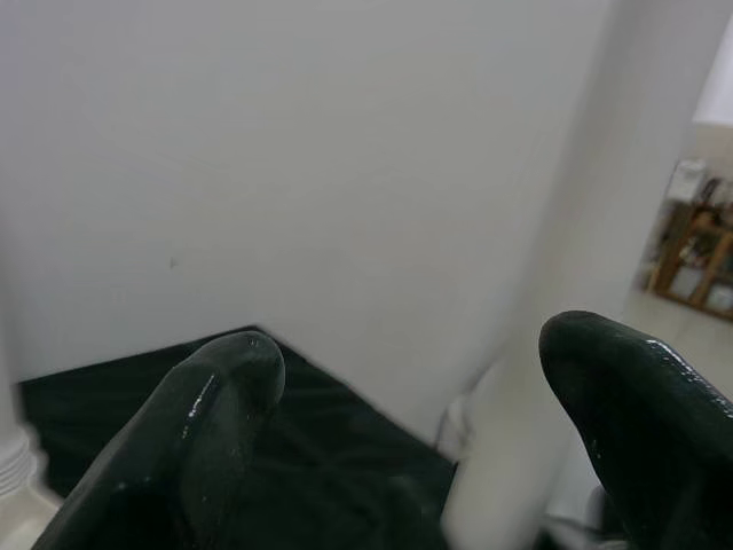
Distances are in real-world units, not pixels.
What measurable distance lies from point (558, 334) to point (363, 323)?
0.70 m

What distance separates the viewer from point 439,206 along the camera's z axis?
2.663ft

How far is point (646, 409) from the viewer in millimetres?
68

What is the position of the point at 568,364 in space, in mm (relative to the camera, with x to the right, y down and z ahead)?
(38, 17, 88)

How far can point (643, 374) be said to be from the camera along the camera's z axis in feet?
0.23

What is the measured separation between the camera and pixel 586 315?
0.10 m

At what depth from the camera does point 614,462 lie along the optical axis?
0.247 feet

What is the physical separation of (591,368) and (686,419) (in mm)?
21

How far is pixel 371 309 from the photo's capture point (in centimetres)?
79.3

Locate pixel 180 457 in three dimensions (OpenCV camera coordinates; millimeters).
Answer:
(-24, 24, 60)

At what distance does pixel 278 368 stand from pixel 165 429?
3.0cm

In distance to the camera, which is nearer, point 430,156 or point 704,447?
point 704,447

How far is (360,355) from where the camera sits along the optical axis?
2.660 ft

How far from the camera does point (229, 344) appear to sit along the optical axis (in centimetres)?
8.5

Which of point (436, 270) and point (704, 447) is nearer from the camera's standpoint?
point (704, 447)

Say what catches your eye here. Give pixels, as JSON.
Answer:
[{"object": "white upright leg", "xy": [518, 390]}]

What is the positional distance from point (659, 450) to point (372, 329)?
0.75m
